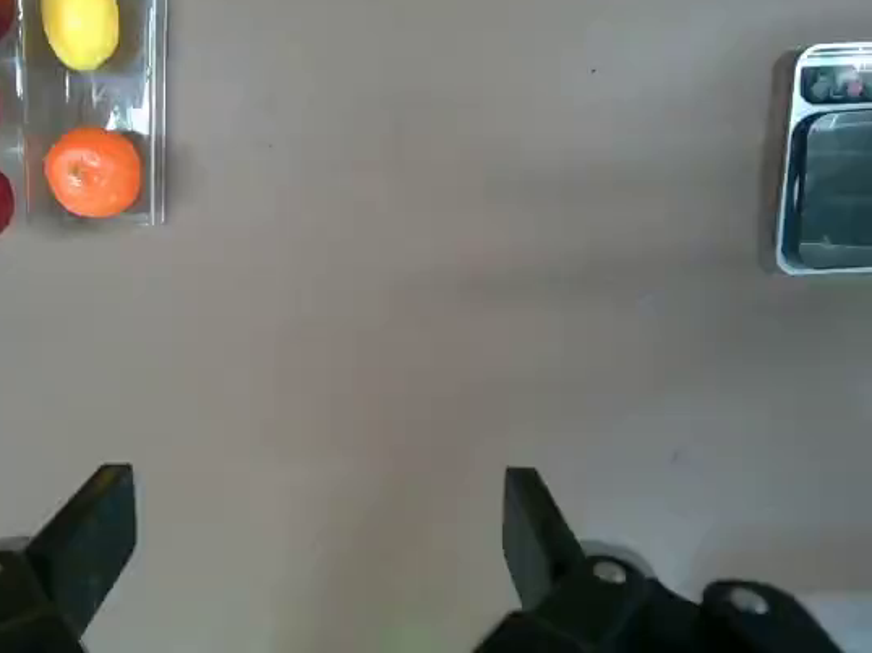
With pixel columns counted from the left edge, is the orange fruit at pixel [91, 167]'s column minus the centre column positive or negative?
negative
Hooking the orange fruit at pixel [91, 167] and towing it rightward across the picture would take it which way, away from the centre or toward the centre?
toward the centre
